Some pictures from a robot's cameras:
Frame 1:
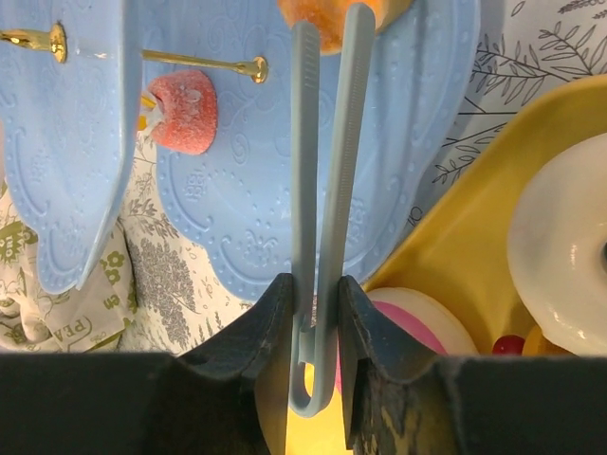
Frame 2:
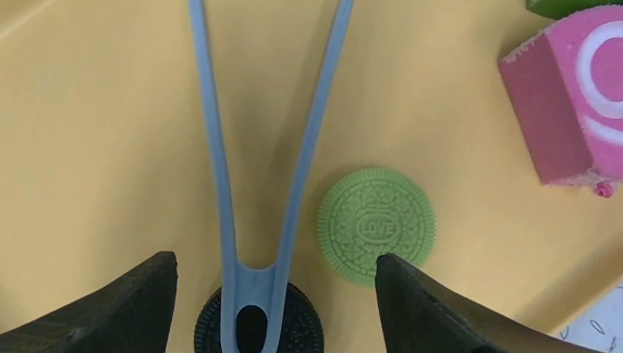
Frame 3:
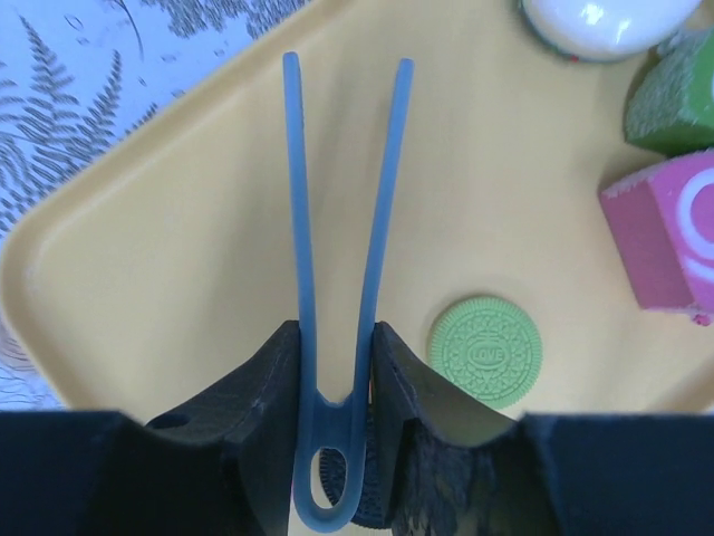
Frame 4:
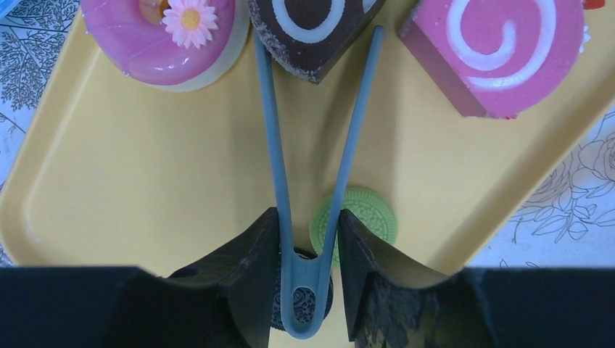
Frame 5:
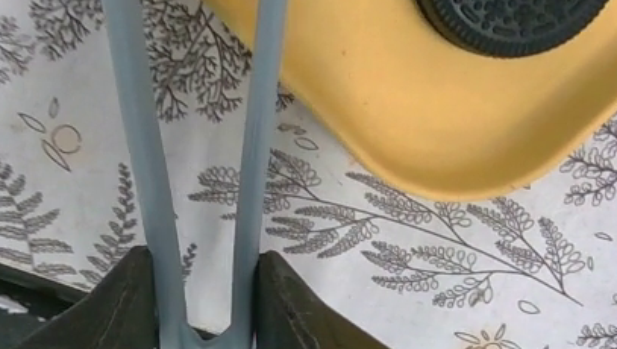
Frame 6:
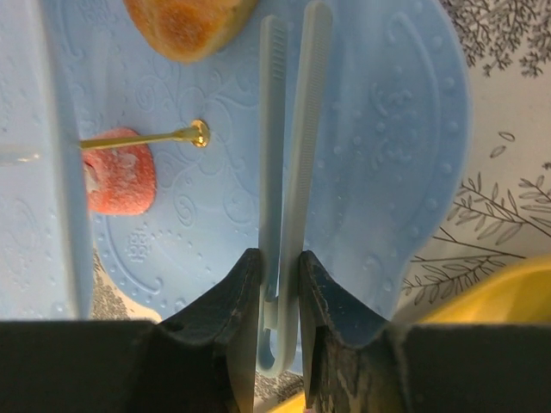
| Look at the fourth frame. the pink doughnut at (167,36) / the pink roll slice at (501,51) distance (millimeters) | 126 |
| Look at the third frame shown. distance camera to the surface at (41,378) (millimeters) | 192 |
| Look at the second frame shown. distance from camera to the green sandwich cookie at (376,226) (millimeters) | 173 |
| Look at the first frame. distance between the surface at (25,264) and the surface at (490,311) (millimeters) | 561 |
